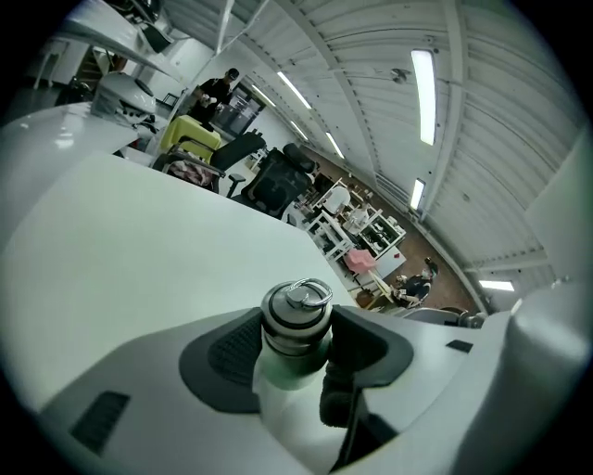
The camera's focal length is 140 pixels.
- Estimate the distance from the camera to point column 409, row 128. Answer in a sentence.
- The image puts point column 409, row 128 at a depth of 162.8 centimetres.
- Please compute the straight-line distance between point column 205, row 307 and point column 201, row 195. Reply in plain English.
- Straight-line distance, point column 205, row 307 to point column 201, row 195: 28.0 centimetres.
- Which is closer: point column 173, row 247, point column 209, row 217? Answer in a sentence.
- In this photo, of point column 173, row 247 and point column 209, row 217, the one closer to the camera is point column 173, row 247.
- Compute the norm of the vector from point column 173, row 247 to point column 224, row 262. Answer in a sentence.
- As the crow flies, point column 173, row 247 to point column 224, row 262 is 8.9 centimetres.
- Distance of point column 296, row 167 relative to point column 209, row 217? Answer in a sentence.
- In the real scene, point column 209, row 217 and point column 296, row 167 are separated by 121.9 centimetres, point to point.
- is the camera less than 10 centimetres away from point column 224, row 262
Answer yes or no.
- no
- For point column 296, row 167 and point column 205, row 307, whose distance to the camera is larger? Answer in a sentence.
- Between point column 205, row 307 and point column 296, row 167, the one that lies farther from the camera is point column 296, row 167.
